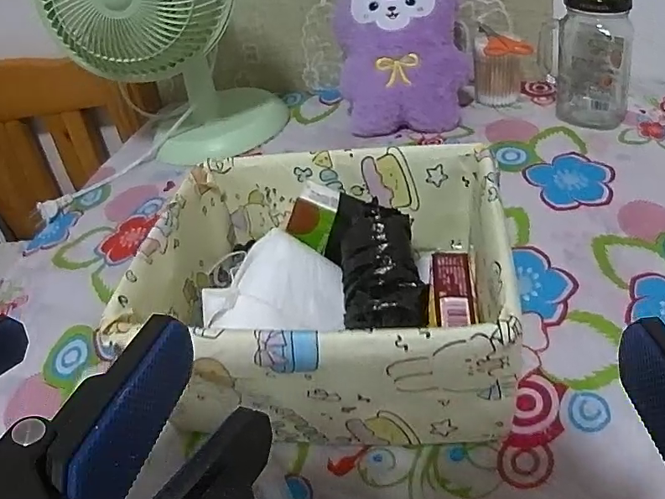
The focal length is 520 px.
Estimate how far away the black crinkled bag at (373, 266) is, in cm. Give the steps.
Physical size: about 4.0 cm
Edge pixels: (343, 269), (415, 264)
Size in the image = sqrt((415 - 343)^2 + (269 - 264)^2) = 72 px
Distance = focal length * physical size / size in the image = 520 * 4.0 / 72 = 28.9 cm
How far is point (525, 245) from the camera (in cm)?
38.0
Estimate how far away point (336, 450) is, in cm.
25.0
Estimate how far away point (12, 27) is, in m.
0.656
